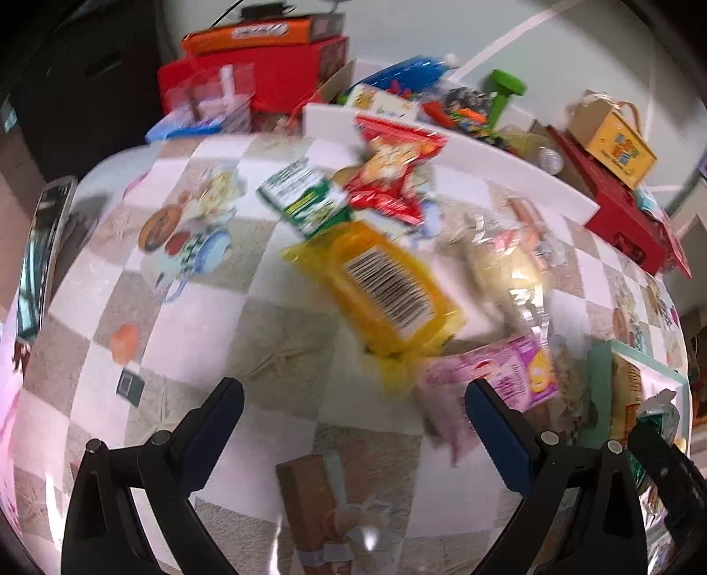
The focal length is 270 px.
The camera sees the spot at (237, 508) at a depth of 11.1 centimeters.
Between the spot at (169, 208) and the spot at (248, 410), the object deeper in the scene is the spot at (169, 208).
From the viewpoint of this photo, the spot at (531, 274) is 14.6 centimeters away.
